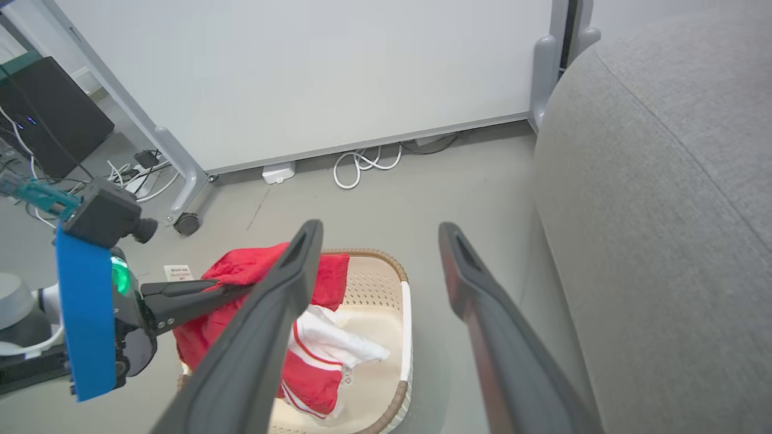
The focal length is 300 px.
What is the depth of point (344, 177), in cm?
81.7
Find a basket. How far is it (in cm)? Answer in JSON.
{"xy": [374, 311], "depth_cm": 51.8}
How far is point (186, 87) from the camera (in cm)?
68.8
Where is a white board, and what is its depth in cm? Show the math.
Location: (272, 79)
Edge pixels: (123, 85), (529, 85)
Apparent size = 529 - 123 = 406 px
Physical size ≈ 95.7 cm
Depth = focal length * physical size / apparent size = 300 * 95.7 / 406 = 70.7 cm
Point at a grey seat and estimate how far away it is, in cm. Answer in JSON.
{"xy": [655, 142], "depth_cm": 20.9}
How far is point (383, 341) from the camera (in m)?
0.487
